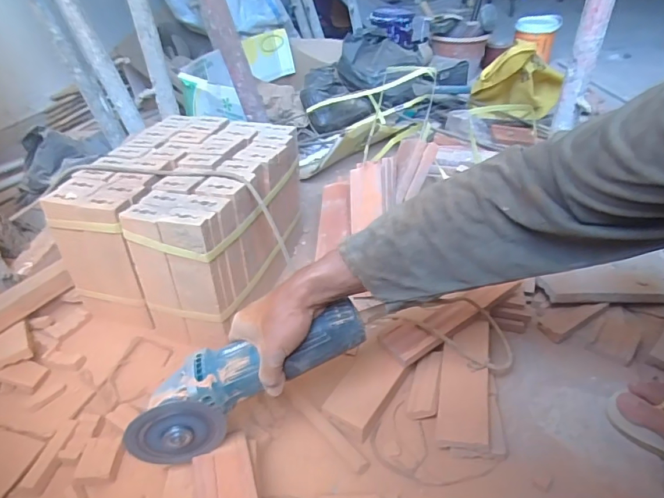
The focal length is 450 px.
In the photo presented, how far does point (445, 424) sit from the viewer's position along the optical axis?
56.4 centimetres

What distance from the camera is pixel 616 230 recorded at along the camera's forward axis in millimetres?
331

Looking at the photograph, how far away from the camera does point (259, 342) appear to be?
1.542ft

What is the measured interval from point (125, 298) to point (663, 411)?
0.76m

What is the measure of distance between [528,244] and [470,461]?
314 millimetres

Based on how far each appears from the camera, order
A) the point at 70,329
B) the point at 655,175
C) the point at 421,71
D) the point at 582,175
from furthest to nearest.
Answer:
the point at 421,71 → the point at 70,329 → the point at 582,175 → the point at 655,175

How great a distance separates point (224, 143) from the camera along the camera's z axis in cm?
77.0

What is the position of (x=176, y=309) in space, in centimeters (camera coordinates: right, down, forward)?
(-23.2, 9.1, 67.4)

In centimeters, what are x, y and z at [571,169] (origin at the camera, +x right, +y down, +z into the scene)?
(17.3, -5.8, 32.6)

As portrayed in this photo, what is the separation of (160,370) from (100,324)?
16.7cm

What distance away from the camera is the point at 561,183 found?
1.093ft

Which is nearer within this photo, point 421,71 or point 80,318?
point 80,318

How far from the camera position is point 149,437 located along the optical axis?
1.502ft

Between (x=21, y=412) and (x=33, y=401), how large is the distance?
0.02 metres

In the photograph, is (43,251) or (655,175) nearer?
(655,175)

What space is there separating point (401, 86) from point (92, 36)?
754 millimetres

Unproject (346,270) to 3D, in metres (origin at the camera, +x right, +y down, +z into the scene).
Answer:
(0.014, 0.021, 0.439)

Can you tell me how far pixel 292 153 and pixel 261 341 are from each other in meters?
0.43

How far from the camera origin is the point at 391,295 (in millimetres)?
438

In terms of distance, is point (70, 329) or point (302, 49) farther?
point (302, 49)

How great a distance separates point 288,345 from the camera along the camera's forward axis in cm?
45.8

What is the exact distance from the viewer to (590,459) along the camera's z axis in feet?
1.78

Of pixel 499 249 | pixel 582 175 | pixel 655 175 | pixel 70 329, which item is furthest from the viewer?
pixel 70 329
